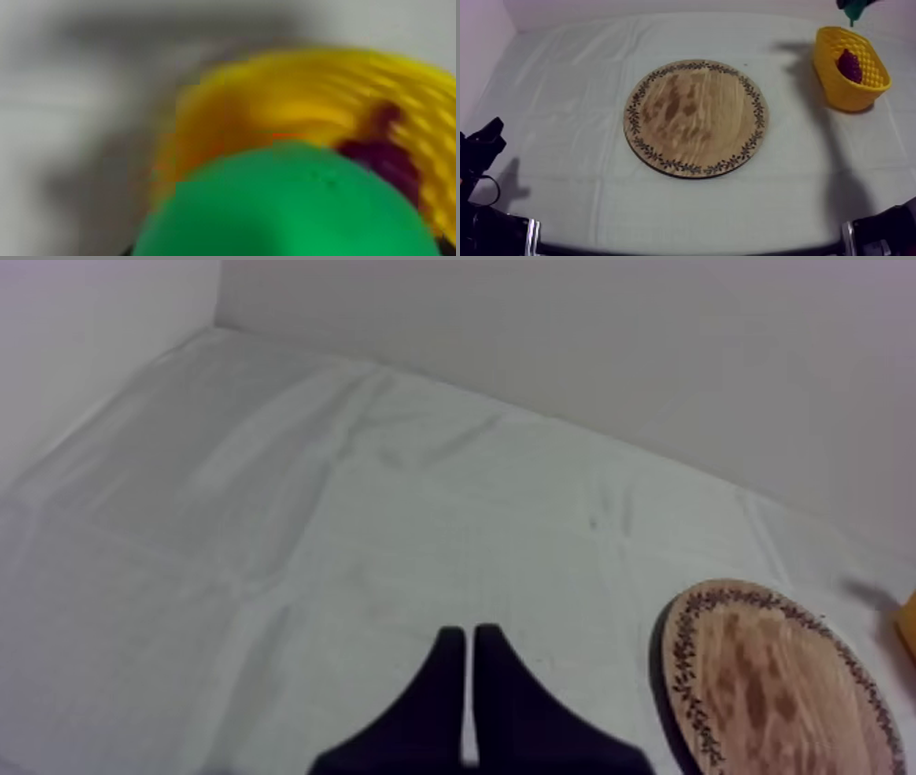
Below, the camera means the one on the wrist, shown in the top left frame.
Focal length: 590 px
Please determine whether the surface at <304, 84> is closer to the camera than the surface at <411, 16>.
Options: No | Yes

Yes

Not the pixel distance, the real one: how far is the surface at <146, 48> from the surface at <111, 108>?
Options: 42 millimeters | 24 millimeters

42 millimeters

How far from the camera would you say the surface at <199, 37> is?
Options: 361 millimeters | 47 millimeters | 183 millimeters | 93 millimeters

361 millimeters

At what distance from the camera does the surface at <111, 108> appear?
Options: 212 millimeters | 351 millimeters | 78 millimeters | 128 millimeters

351 millimeters

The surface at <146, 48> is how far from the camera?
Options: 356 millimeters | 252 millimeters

356 millimeters

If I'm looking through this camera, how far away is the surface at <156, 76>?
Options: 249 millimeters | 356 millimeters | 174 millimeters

356 millimeters

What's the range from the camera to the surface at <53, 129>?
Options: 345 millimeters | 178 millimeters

345 millimeters

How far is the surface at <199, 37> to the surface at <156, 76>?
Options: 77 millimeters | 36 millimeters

36 millimeters

